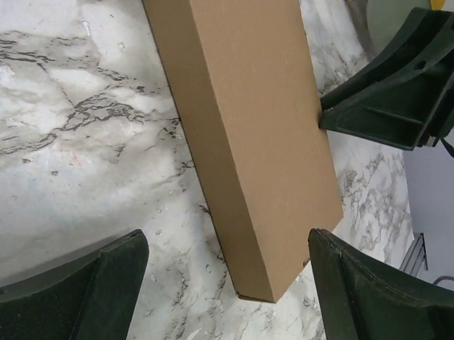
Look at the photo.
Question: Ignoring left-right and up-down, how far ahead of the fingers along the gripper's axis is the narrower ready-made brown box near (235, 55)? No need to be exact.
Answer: 0.09 metres

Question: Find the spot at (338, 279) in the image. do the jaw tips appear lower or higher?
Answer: higher

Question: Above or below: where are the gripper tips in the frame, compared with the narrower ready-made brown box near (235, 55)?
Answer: below

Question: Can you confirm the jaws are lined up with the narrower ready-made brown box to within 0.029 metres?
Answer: no

